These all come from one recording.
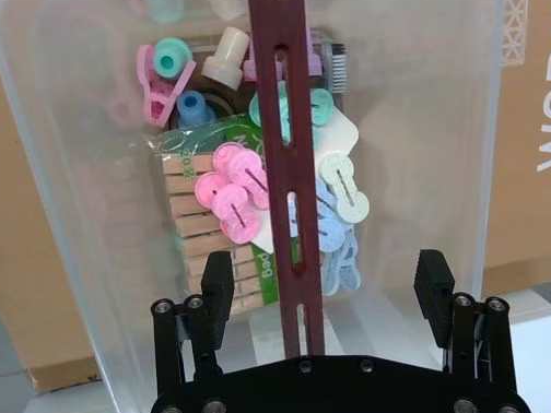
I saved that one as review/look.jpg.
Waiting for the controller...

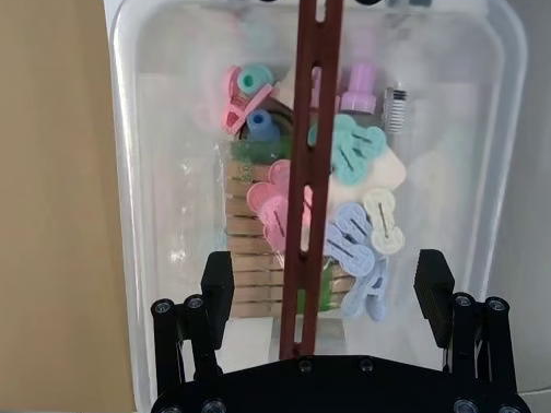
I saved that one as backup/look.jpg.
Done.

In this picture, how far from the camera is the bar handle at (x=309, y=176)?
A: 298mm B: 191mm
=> B: 191mm
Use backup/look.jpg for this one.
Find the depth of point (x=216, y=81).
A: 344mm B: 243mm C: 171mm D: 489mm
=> A: 344mm
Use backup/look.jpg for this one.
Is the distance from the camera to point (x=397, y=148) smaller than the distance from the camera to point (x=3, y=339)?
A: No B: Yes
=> B: Yes
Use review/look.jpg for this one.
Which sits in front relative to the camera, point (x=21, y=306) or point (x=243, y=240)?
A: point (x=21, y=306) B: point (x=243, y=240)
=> B: point (x=243, y=240)
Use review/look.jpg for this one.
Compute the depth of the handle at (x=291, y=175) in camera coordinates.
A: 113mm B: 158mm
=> B: 158mm
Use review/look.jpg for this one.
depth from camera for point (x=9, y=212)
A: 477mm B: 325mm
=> B: 325mm
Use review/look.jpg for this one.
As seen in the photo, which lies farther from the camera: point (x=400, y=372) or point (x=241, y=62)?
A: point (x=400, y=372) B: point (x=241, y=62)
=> B: point (x=241, y=62)
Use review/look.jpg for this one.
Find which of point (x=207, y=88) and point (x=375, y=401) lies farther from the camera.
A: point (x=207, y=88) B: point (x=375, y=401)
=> A: point (x=207, y=88)
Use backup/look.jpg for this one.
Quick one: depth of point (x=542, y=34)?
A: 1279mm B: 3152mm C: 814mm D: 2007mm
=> C: 814mm
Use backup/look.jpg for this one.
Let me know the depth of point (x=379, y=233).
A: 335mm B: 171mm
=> A: 335mm
